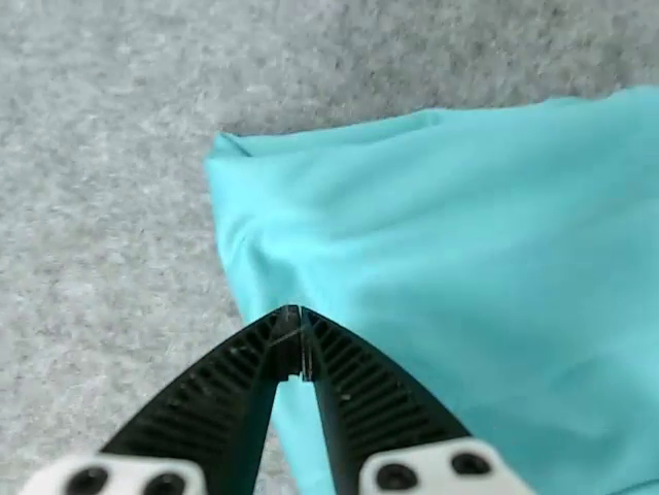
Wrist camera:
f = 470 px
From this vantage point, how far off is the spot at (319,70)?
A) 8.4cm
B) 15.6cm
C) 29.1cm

B) 15.6cm

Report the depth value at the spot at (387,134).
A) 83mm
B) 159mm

B) 159mm

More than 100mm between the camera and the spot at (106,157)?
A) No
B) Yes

B) Yes

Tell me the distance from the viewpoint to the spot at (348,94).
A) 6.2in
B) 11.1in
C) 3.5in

A) 6.2in

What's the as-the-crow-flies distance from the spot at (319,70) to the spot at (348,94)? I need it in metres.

0.012m

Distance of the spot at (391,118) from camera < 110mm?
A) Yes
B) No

B) No

